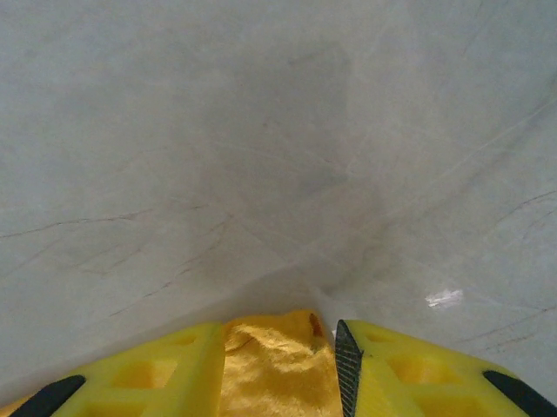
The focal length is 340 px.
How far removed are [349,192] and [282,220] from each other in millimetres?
20

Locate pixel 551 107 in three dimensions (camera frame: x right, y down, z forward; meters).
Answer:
(0.070, -0.026, 0.086)

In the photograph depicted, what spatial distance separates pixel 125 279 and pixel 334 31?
0.09 meters

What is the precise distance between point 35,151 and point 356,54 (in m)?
0.09

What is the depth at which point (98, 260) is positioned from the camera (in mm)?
103

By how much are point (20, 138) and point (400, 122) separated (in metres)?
0.10

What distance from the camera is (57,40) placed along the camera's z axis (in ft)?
0.28

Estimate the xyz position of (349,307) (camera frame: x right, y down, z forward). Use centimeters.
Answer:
(2.3, 3.1, 10.6)

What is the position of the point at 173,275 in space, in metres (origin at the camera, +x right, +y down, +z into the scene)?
(-0.031, 0.020, 0.104)

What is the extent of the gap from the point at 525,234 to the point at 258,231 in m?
0.08

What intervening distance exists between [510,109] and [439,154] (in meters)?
0.02

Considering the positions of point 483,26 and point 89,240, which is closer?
point 483,26

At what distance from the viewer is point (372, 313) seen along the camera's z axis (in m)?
0.11

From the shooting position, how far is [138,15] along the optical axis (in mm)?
82

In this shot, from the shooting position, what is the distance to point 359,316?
0.351 ft

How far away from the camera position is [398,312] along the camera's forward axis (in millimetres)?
106

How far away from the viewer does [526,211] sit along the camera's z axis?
0.10 m

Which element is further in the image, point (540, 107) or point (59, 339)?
point (59, 339)

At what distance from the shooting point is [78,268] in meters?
0.10

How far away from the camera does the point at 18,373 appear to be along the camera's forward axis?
118 mm
